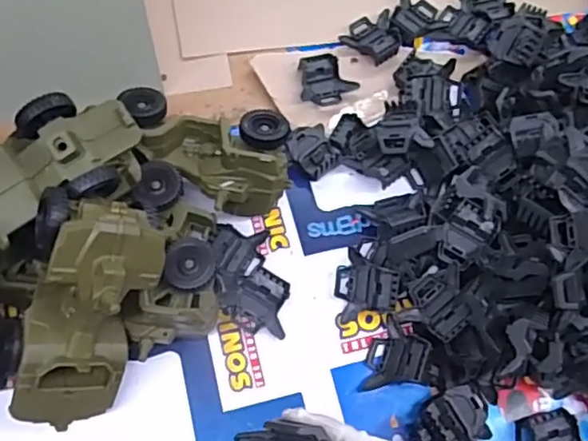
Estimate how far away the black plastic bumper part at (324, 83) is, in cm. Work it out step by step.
Opposite edges: (301, 83), (359, 83)
Physical size ≈ 6.2 cm
Apparent size = 359 - 301 = 58 px
Focal length ≈ 600 px
Distance from the camera = focal length × physical size / apparent size = 600 × 6.2 / 58 = 64.1 cm
